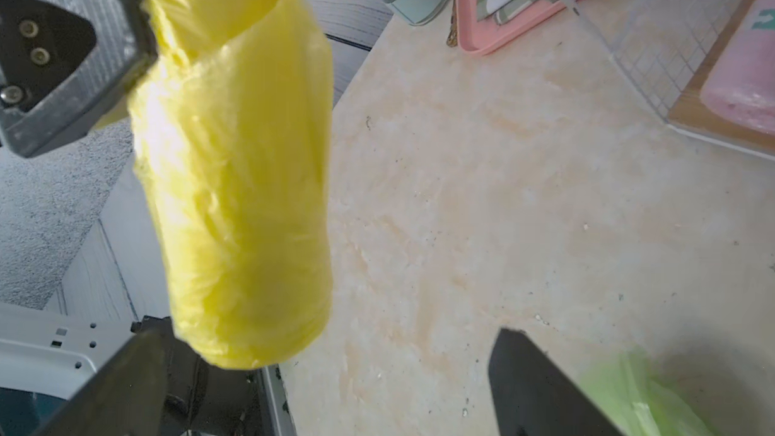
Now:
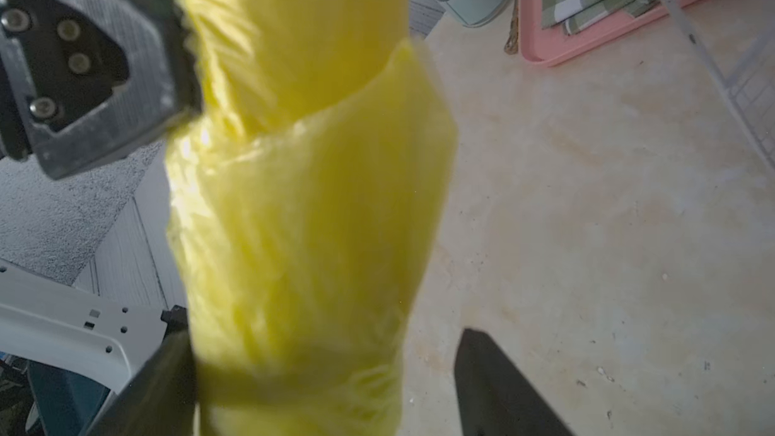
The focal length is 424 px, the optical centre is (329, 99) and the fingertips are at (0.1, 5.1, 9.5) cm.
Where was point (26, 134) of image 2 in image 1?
out of view
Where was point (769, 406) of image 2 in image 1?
[668, 321]
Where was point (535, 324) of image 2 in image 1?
[482, 286]
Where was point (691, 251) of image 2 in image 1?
[605, 201]
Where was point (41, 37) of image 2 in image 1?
[7, 34]
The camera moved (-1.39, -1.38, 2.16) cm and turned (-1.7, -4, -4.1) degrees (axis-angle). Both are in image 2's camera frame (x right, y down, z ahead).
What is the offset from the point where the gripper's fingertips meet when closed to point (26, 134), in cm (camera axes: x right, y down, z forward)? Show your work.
Match in image 1: out of view, so can't triangulate
Estimated depth ≈ 11.0 cm
Right of the camera = (x - centre x) × depth / focal length = (26 - 329) × 11.0 / 424 = -7.9 cm
Down from the camera = (y - centre y) × depth / focal length = (134 - 99) × 11.0 / 424 = 0.9 cm
From the fingertips = (right, down, depth) - fingertips = (-7.9, 0.9, 11.0) - (0.1, 5.1, 9.5) = (-8.0, -4.2, 1.5) cm
Would the fingertips close on that exact spot? no
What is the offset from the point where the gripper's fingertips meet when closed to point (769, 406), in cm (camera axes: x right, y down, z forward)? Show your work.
Match in image 1: (668, 321)
Lens distortion: small
Corrected for the turn = (668, 321) rotated by (1.7, 4, 4.1) degrees = (696, 343)
Parallax in x = 696 - 769 = -73 px
Pixels from centre = 696 - 329 = 367 px
Depth = (focal length × move right - pixels from centre × move ahead) / parallax = (424 × (-1.39) - 367 × 2.16) / (-73) = (-589.36 - 792.72) / (-73) = -1382.08 / (-73) = 18.9 cm
Right of the camera ≈ 19.7 cm
Down from the camera ≈ 12.7 cm
From the fingertips = (right, down, depth) - fingertips = (19.7, 12.7, 18.9) - (0.1, 5.1, 9.5) = (19.6, 7.6, 9.4) cm
Would the fingertips close on that exact spot? no
